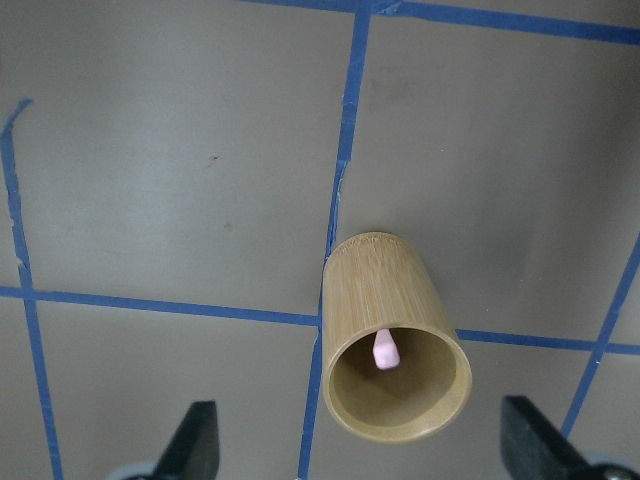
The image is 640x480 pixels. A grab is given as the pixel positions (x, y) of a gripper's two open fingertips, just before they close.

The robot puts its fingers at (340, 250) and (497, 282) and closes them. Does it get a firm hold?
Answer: No

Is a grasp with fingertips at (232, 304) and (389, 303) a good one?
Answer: No

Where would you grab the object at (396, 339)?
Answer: [[316, 365], [466, 339]]

